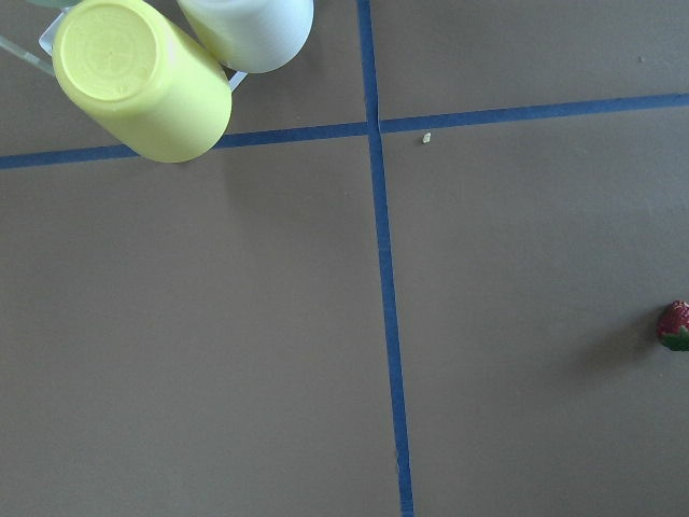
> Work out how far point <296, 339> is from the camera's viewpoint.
It's 38 centimetres away.
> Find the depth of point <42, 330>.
That's 39 centimetres.
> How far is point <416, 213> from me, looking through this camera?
I'd say 38 centimetres.
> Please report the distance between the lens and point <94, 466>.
About 39 centimetres.
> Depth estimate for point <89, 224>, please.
Close to 38 centimetres.
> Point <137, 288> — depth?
The depth is 38 centimetres.
